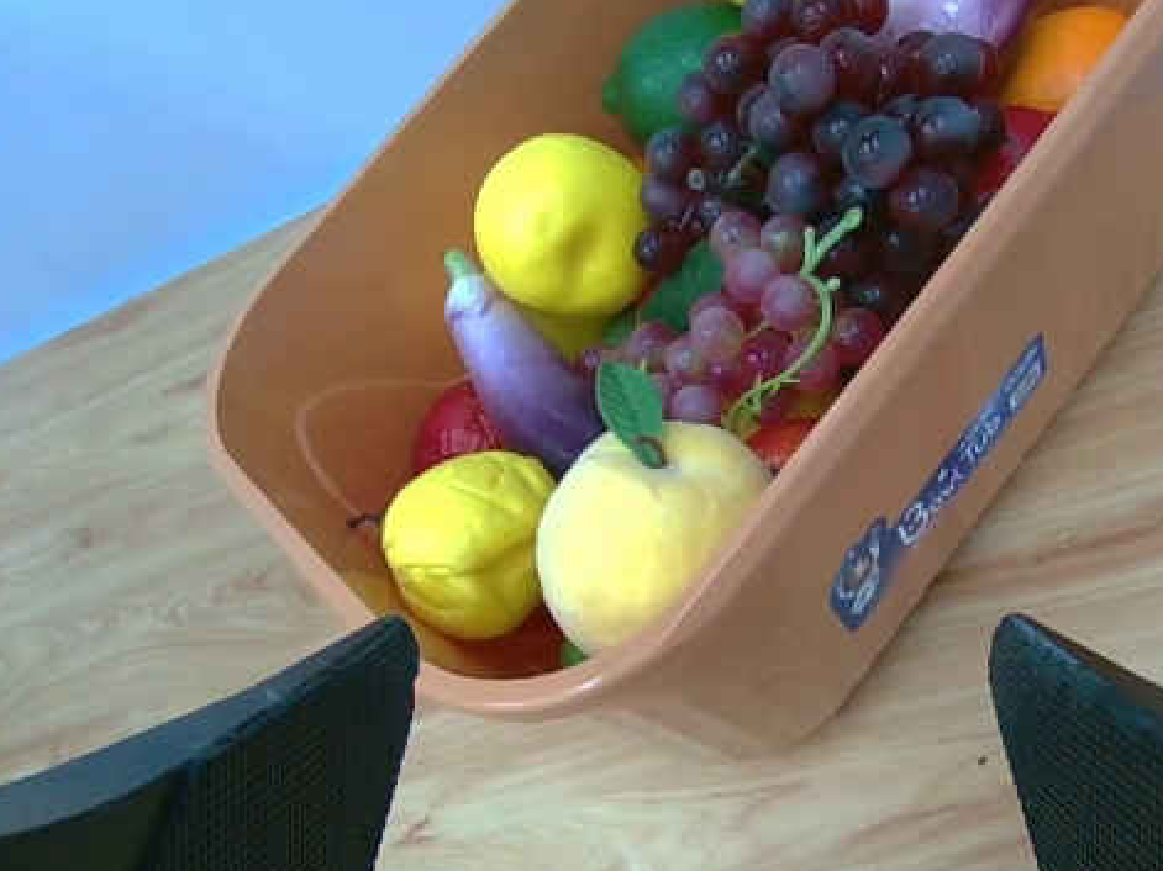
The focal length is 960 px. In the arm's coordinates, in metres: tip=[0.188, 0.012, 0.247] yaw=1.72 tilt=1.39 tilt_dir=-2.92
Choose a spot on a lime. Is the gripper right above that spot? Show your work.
Lime: pixel (675, 65)
Where the gripper would land: (978, 860)
Error right in the image ≈ -0.056 m
Error up in the image ≈ 0.293 m
Image right, in the arm's axes = (cos(yaw), sin(yaw)) = (cos(1.72), sin(1.72)) = (-0.149, 0.989)
Image up, in the arm's axes = (-sin(yaw), cos(yaw)) = (-0.989, -0.149)
Move = error right · image right + error up · image up = -0.056 · (-0.149, 0.989) + 0.293 · (-0.989, -0.149) = (-0.281, -0.099) m
Goal = tip + move = (0.188, 0.012) + (-0.281, -0.099) = (-0.093, -0.087) m
Length of the move = √((-0.281)² + (-0.099)²) = 0.298 m
Lined up (within 0.02 m)? 0.298 ≥ 0.02, so no
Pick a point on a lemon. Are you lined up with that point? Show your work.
Lemon: pixel (561, 218)
Where the gripper would land: (978, 860)
Error right in the image ≈ -0.101 m
Error up in the image ≈ 0.221 m
Image right, in the arm's axes = (cos(yaw), sin(yaw)) = (cos(1.72), sin(1.72)) = (-0.149, 0.989)
Image up, in the arm's axes = (-sin(yaw), cos(yaw)) = (-0.989, -0.149)
Move = error right · image right + error up · image up = -0.101 · (-0.149, 0.989) + 0.221 · (-0.989, -0.149) = (-0.204, -0.133) m
Goal = tip + move = (0.188, 0.012) + (-0.204, -0.133) = (-0.016, -0.121) m
Length of the move = √((-0.204)² + (-0.133)²) = 0.244 m
Lined up (within 0.02 m)? 0.244 ≥ 0.02, so no
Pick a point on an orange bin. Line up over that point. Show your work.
Orange bin: pixel (969, 445)
Where the gripper would land: (978, 860)
Error right in the image ≈ 0.027 m
Error up in the image ≈ 0.122 m
Image right, in the arm's axes = (cos(yaw), sin(yaw)) = (cos(1.72), sin(1.72)) = (-0.149, 0.989)
Image up, in the arm's axes = (-sin(yaw), cos(yaw)) = (-0.989, -0.149)
Move = error right · image right + error up · image up = 0.027 · (-0.149, 0.989) + 0.122 · (-0.989, -0.149) = (-0.125, 0.009) m
Goal = tip + move = (0.188, 0.012) + (-0.125, 0.009) = (0.063, 0.021) m
Length of the move = √((-0.125)² + 0.009²) = 0.125 m
Lined up before moving (within 0.02 m)? 0.125 ≥ 0.02, so no
